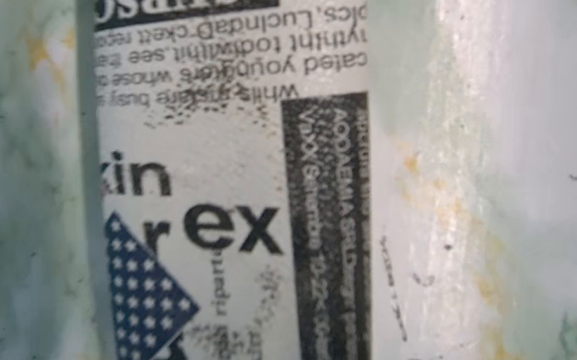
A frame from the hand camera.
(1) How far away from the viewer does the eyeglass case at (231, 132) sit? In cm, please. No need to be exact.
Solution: 9 centimetres
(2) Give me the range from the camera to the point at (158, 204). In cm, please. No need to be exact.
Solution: 10 centimetres
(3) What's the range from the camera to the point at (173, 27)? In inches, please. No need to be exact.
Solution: 4 inches
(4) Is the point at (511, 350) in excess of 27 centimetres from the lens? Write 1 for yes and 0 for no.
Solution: 0
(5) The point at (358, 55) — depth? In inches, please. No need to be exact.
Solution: 4 inches
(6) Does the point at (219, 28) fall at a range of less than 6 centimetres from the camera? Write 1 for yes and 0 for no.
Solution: 0
